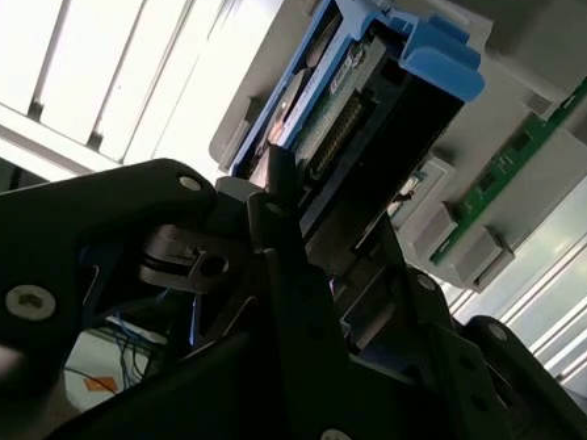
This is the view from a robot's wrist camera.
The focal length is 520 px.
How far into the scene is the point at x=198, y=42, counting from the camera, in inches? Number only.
12
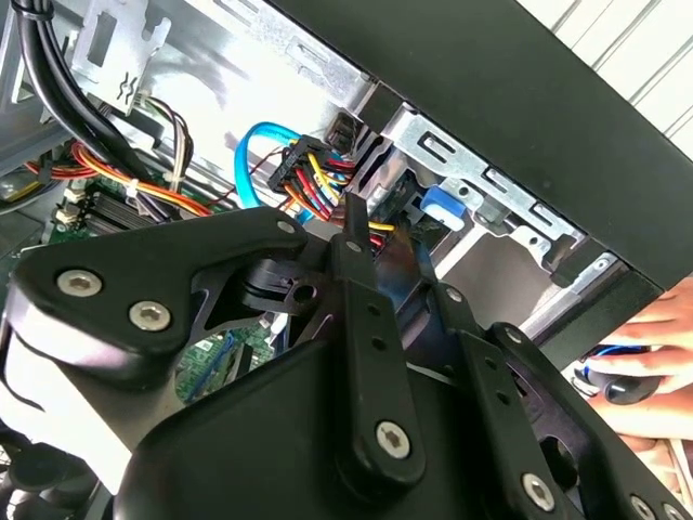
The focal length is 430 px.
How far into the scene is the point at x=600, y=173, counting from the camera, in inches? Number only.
5
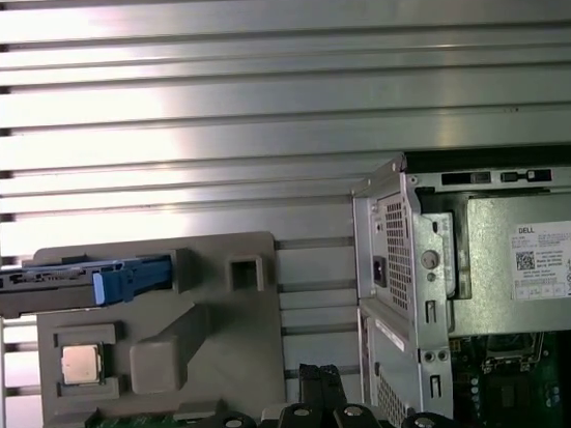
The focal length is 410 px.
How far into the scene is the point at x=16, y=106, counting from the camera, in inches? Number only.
15
